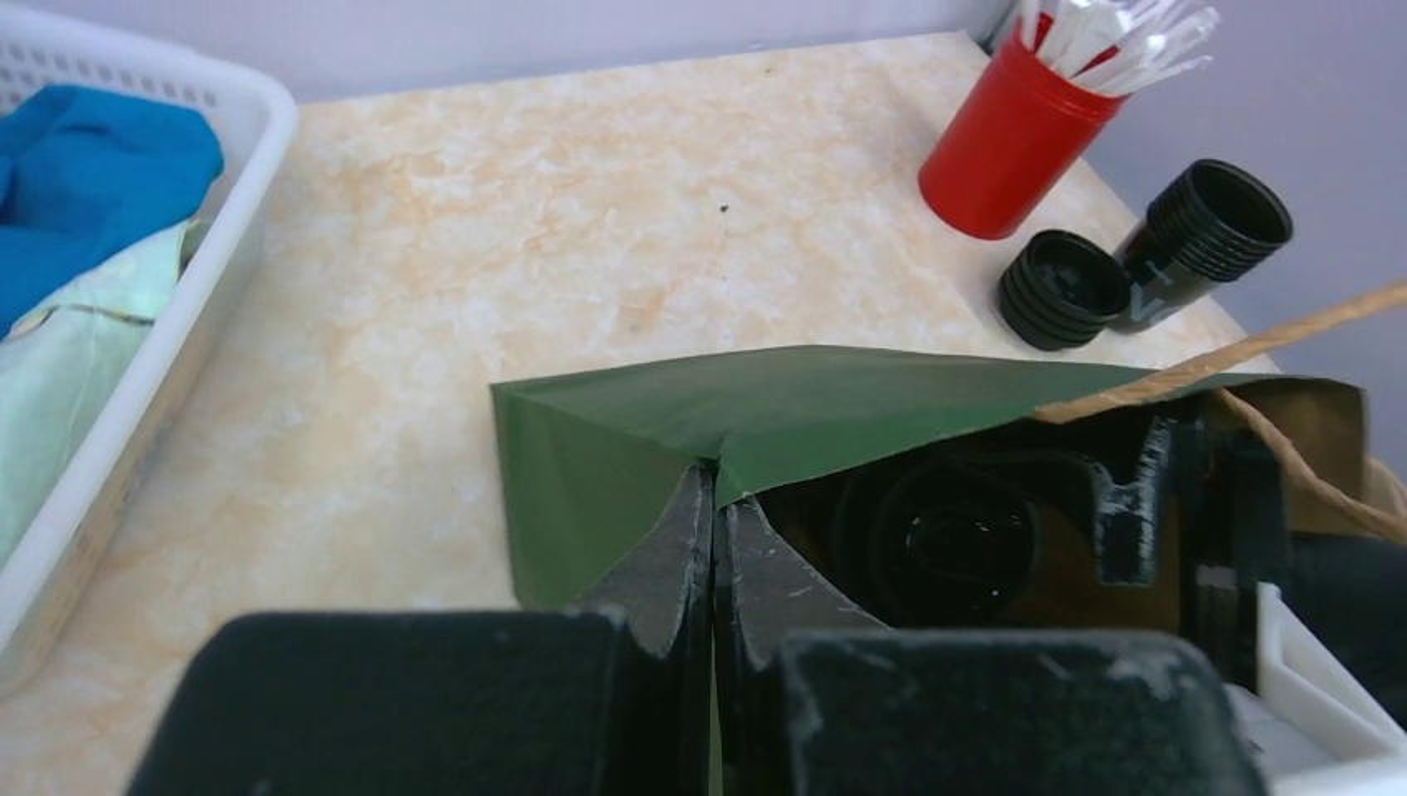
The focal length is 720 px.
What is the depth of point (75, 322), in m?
0.295
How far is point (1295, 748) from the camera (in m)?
0.110
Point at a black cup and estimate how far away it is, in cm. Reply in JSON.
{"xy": [1218, 224], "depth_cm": 51.0}
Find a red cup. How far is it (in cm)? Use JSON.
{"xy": [1027, 120], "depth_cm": 55.0}
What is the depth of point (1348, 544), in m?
0.165
